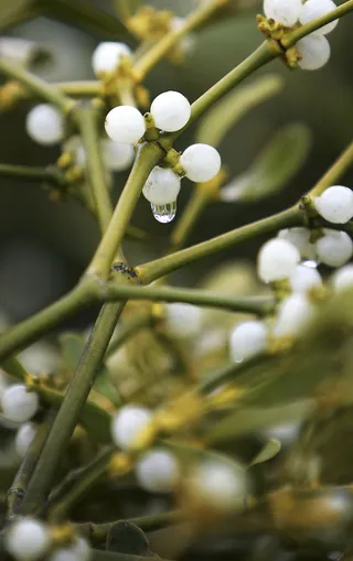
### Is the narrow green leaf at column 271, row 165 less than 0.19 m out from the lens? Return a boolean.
false

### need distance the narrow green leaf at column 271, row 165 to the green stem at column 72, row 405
Somewhere around 0.127 m.

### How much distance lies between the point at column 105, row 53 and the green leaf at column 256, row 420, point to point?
Best guess: 0.097 m.

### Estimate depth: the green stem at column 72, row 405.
About 0.220 m.

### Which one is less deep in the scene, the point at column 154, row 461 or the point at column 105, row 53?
The point at column 154, row 461 is closer.

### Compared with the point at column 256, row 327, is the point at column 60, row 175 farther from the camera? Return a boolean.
true

